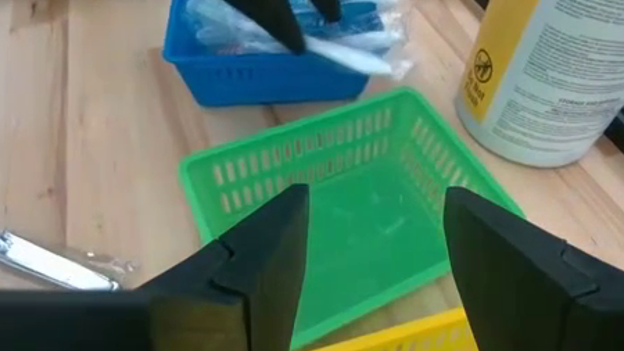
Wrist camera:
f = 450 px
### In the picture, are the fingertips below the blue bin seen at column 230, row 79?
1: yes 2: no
1

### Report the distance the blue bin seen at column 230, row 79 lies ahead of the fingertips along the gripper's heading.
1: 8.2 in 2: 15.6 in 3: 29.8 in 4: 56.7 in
1

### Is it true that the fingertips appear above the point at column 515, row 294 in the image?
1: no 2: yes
2

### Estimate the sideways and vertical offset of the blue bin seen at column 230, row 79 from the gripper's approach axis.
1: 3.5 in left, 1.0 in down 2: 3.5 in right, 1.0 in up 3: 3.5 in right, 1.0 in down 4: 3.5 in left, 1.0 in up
1

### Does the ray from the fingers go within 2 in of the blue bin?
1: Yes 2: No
2

